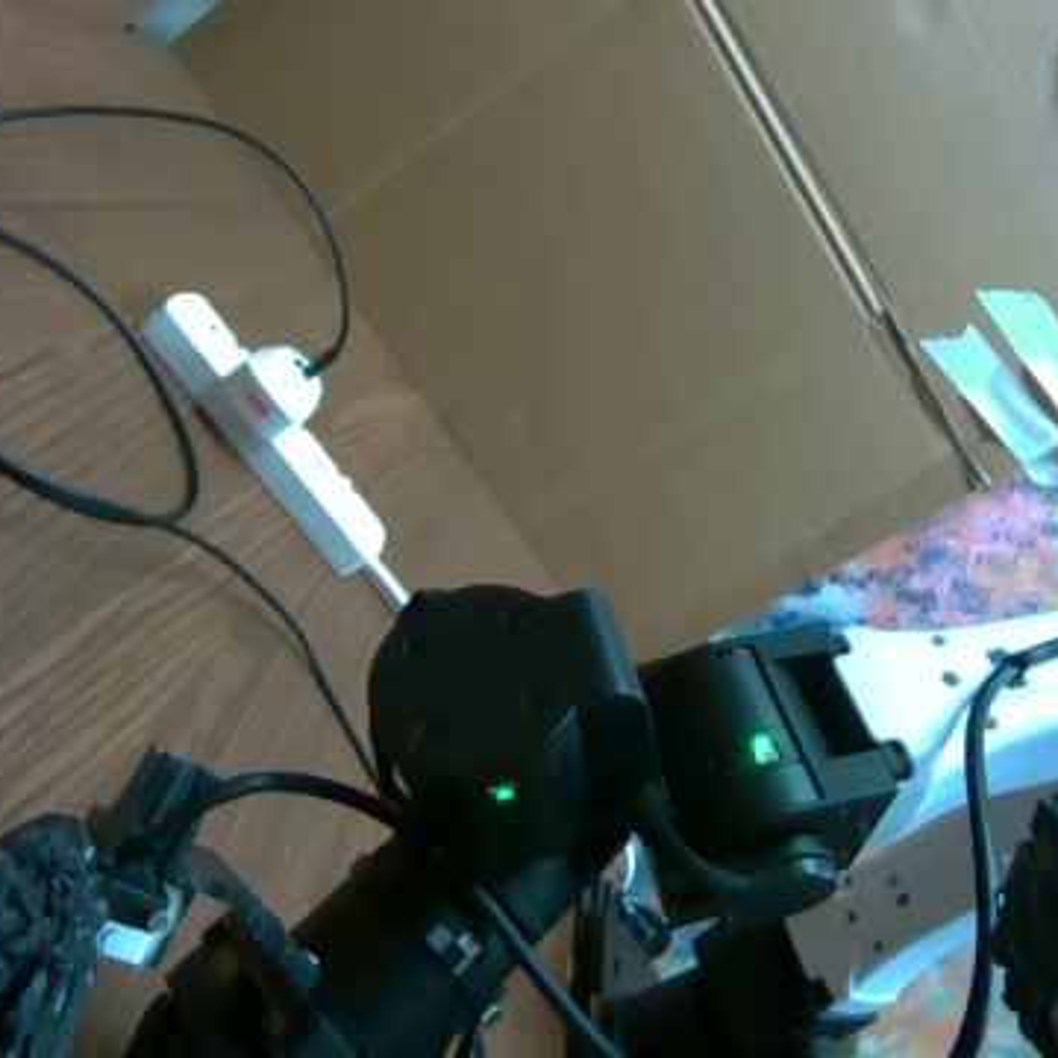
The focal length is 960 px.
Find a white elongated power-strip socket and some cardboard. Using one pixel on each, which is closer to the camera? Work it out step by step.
White elongated power-strip socket: pixel (251, 386), depth ≈ 57.7 cm
Cardboard: pixel (636, 263), depth ≈ 94.3 cm
Depths: 57.7 < 94.3
Answer: white elongated power-strip socket
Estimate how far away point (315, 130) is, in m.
0.922
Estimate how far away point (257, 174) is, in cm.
91.8
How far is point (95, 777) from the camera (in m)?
0.373
